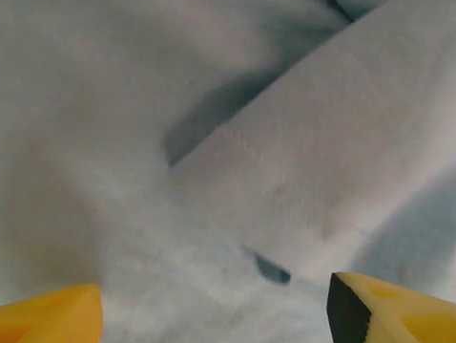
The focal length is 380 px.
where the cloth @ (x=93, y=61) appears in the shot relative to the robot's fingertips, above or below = Above.
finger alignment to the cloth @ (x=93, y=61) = Left 3 centimetres; up 5 centimetres.
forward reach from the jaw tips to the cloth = 2 centimetres.
